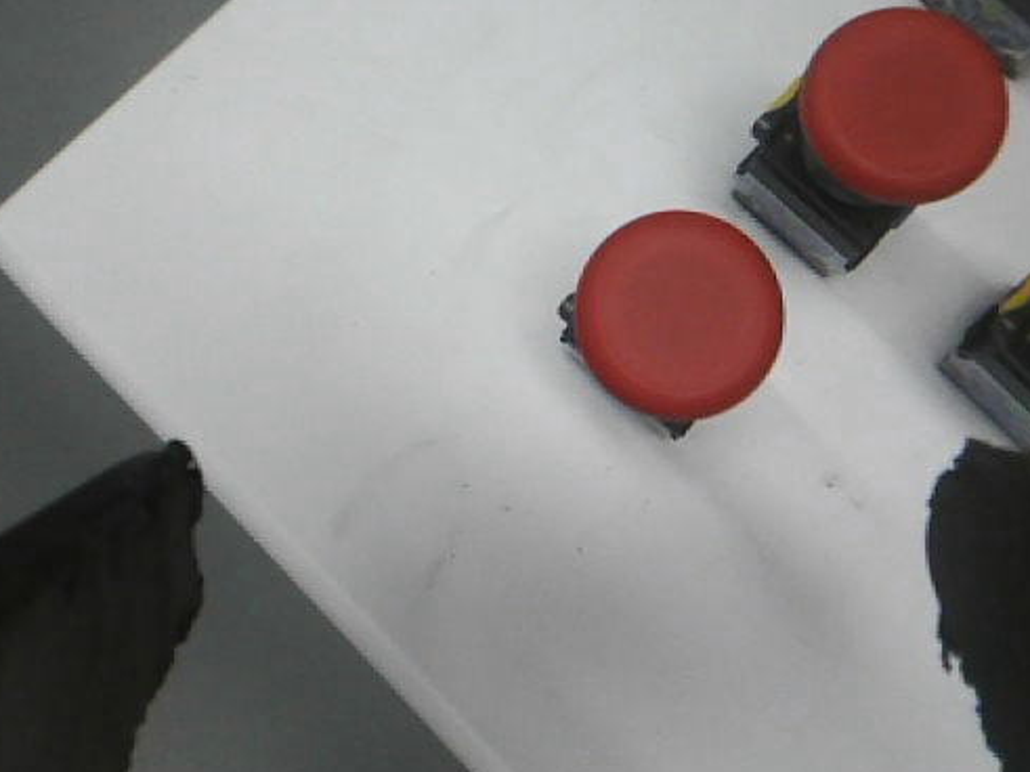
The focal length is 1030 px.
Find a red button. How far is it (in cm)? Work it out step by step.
Location: (678, 292)
Opposite edges: (605, 240), (755, 390)
Apparent span = √((755 - 605)² + (390 - 240)²) = 212 px
Real span ≈ 3.8 cm
Depth = focal length × real span / apparent span = 1030 × 3.8 / 212 = 18.5 cm
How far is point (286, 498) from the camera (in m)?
0.250
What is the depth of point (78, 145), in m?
0.268
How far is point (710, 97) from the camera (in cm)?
26.9
